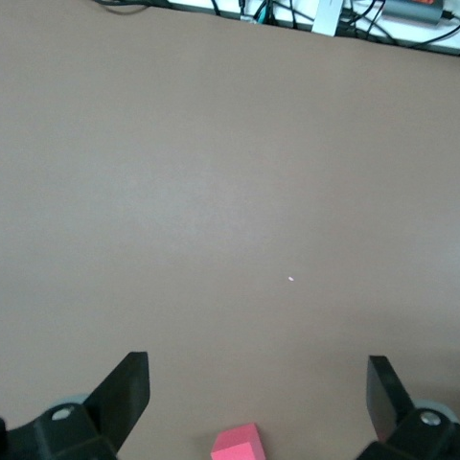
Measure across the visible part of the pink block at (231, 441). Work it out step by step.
Real span ≈ 6.6 cm
Endpoints: (216, 441), (260, 441)
Span in the image = 260 − 216 = 44 px
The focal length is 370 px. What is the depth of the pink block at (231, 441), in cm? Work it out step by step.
Distance from the camera = focal length × real span / span in the image = 370 × 6.6 / 44 = 55.5 cm
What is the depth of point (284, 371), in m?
0.590
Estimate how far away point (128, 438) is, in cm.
59.2
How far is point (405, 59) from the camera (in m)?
0.613
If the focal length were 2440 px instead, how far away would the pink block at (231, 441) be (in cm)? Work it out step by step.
Distance from the camera = focal length × real span / span in the image = 2440 × 6.6 / 44 = 366.0 cm
